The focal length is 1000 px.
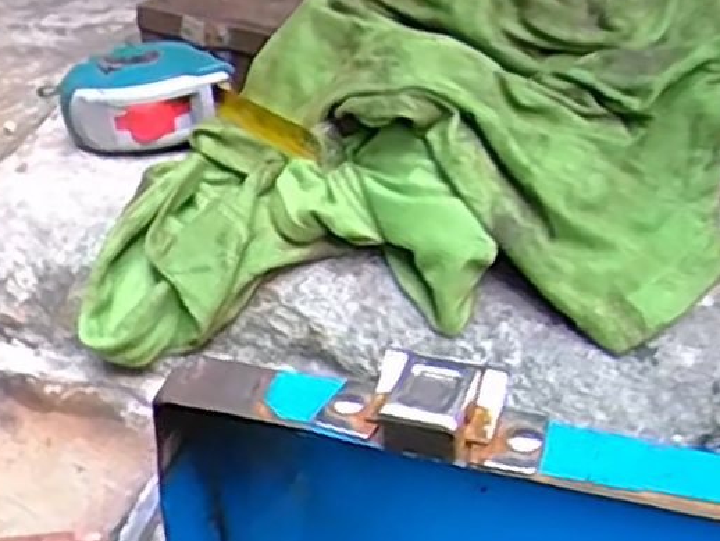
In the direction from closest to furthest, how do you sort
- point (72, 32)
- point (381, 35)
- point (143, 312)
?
1. point (143, 312)
2. point (381, 35)
3. point (72, 32)

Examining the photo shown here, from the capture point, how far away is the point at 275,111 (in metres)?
0.504

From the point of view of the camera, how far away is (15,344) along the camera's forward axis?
0.473m

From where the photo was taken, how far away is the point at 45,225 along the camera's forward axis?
492mm

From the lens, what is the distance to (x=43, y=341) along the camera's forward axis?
1.532ft

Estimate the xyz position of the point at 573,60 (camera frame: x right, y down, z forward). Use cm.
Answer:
(10.3, -10.1, 48.9)

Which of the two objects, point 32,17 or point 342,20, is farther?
point 32,17

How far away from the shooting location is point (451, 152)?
16.55 inches

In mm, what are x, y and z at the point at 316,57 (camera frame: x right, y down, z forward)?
(-23, -109, 513)

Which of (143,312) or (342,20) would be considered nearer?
(143,312)

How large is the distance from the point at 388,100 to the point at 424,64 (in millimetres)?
31

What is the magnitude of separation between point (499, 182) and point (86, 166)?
0.823 feet

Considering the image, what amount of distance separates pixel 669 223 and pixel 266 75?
0.214 metres

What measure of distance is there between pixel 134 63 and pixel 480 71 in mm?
222

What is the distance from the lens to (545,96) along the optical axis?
475mm

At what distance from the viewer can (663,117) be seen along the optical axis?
478mm

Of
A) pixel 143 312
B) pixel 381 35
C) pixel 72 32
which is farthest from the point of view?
pixel 72 32

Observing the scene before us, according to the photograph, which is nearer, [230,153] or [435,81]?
[435,81]

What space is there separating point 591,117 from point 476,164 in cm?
8.2

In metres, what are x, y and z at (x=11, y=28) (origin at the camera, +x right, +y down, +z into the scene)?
(-0.335, -0.233, 0.942)

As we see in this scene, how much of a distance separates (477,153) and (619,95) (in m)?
0.094

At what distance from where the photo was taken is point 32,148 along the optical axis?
578mm

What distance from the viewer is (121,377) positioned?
1.485ft
